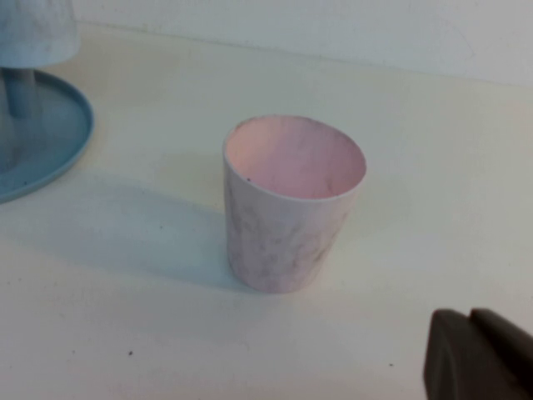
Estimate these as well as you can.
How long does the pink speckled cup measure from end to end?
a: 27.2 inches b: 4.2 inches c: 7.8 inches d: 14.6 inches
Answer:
b
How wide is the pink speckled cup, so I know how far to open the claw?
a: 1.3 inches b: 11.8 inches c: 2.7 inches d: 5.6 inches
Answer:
c
